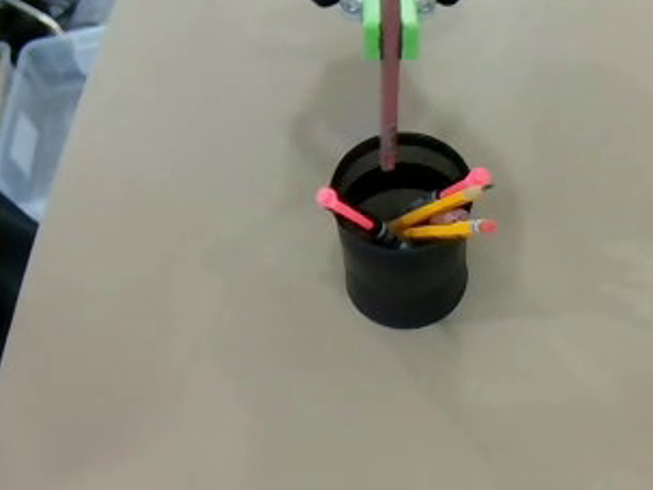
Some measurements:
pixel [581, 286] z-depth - 50 centimetres.
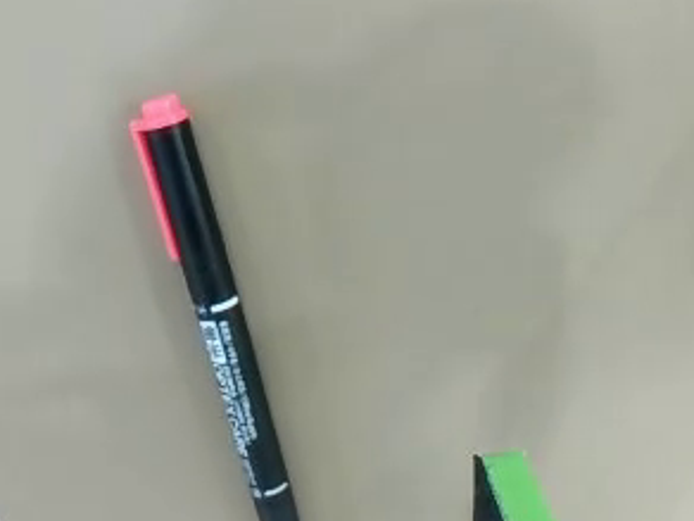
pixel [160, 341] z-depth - 21 centimetres.
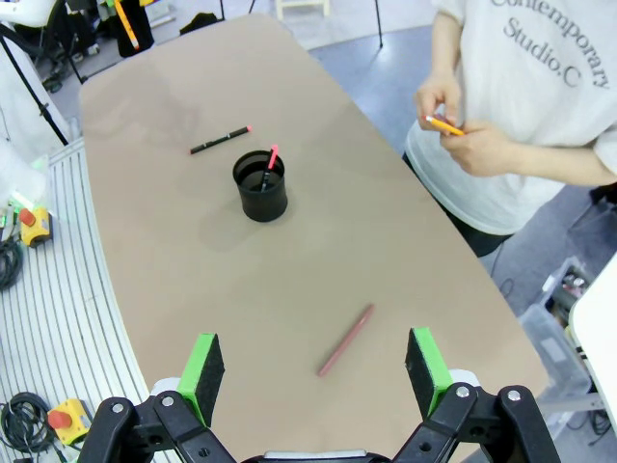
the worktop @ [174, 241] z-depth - 59 centimetres.
